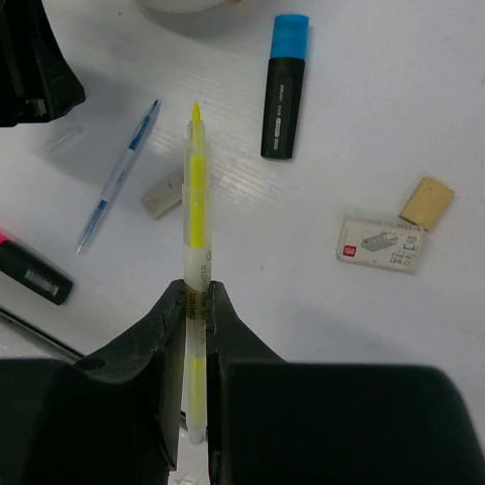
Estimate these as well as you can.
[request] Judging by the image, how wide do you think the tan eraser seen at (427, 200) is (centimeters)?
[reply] That'd be about 2.4 cm.
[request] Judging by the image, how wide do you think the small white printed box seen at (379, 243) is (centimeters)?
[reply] That'd be about 3.1 cm.
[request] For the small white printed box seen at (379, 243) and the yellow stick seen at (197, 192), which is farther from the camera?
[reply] The small white printed box is deeper.
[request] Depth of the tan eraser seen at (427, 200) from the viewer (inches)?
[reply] It's roughly 10.8 in from the lens.
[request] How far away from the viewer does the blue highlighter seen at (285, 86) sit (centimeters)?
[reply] Estimated at 29.1 cm.
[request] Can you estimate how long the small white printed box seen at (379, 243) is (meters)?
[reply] Roughly 0.054 m at its longest.
